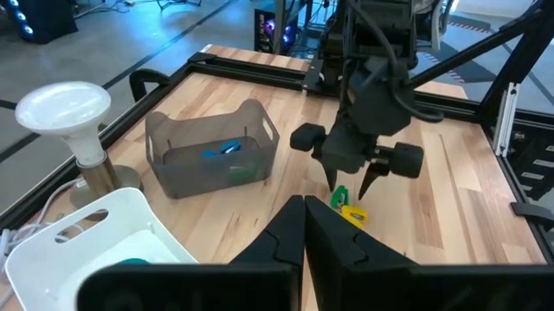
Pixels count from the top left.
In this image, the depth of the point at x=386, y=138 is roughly 59.0 cm.
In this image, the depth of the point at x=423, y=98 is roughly 68.8 cm.
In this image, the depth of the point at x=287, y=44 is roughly 246.2 cm.
